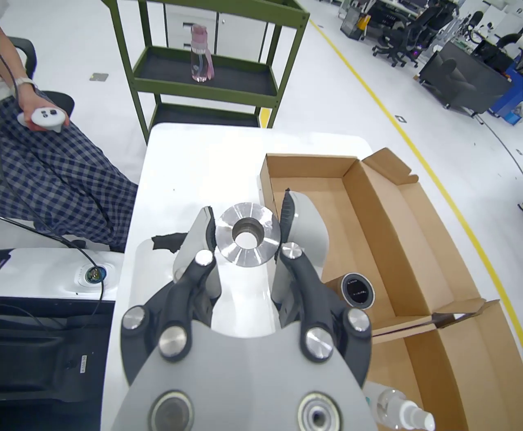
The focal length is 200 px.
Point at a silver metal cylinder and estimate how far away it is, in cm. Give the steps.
Position in the image: (255, 219)
Endpoints: (248, 202), (248, 267)
Apparent size = 267 - 202 = 65 px
Real size ≈ 3.8 cm
Depth = focal length · real size / apparent size = 200 · 3.8 / 65 = 11.7 cm
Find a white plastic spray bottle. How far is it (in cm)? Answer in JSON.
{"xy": [391, 409], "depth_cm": 17.7}
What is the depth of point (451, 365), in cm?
23.6
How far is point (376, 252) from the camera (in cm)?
36.8
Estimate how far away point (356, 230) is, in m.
0.40
